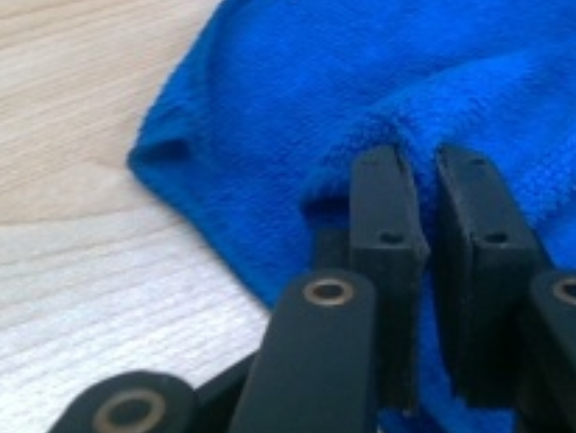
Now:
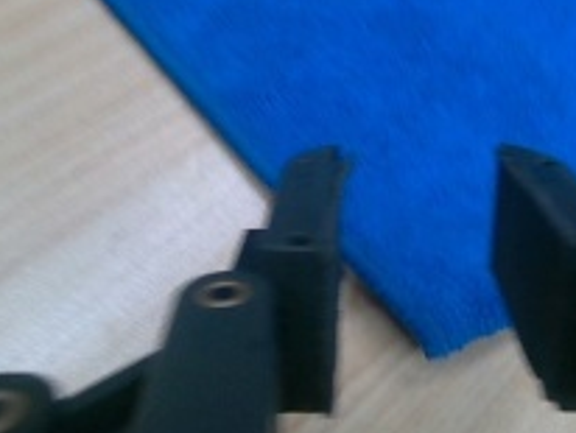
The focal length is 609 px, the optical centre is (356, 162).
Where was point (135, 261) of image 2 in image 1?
out of view
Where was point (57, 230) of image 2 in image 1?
out of view
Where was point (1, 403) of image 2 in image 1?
on the gripper
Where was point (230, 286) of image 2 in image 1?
on the gripper
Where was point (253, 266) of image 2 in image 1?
on the gripper
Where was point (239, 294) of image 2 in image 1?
on the gripper
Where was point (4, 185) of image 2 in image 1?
out of view
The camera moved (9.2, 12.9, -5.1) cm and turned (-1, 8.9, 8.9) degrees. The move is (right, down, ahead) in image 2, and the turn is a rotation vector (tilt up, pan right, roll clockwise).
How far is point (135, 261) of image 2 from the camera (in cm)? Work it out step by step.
Match in image 1: out of view, so can't triangulate
Depth ≈ 14.2 cm
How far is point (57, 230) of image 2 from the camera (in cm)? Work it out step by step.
Match in image 1: out of view, so can't triangulate
Depth ≈ 14.0 cm
